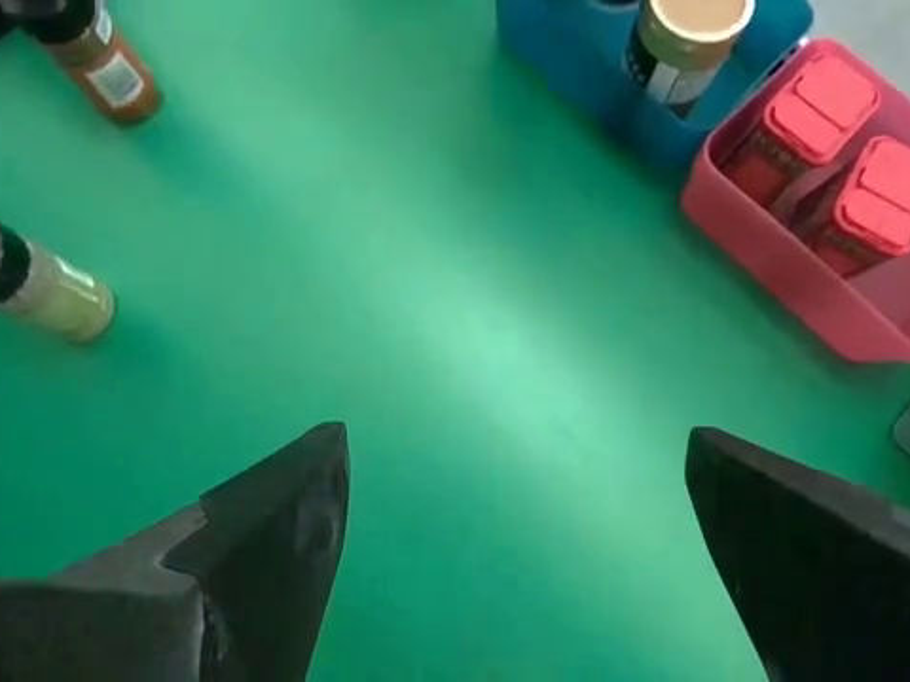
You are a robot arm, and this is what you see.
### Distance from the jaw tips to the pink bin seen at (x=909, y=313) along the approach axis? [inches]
12.0 inches

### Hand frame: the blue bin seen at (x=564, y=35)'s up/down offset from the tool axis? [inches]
up: 4.2 inches

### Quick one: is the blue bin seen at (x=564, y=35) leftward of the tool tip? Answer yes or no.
no

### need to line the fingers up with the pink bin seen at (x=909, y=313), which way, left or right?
right

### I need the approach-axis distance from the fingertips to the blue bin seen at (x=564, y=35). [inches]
14.1 inches

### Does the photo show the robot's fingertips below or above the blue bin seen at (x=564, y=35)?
below

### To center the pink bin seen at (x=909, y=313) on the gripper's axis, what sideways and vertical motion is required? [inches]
right: 11.6 inches, down: 2.8 inches

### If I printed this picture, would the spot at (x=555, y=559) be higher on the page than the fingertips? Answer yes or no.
no

